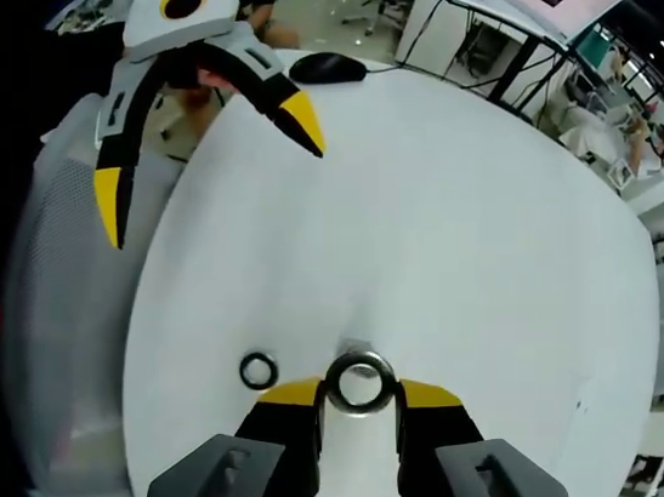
Estimate the distance from the camera to the surface at column 239, row 190.

It's about 25.3 centimeters away.

Distance of the washer at column 357, row 384 from the lens?

Roughly 19.9 centimeters.

Tell me if the surface at column 392, row 325 is farther away than the surface at column 546, row 211.

no

Find the depth of the surface at column 565, row 300.

Its depth is about 23.6 centimeters.

Is the surface at column 339, row 478 nearer to the point the photo was taken from than the surface at column 166, row 161?

yes

If I'm looking through this camera, how far away is the surface at column 396, row 246?

Around 24.2 centimeters.

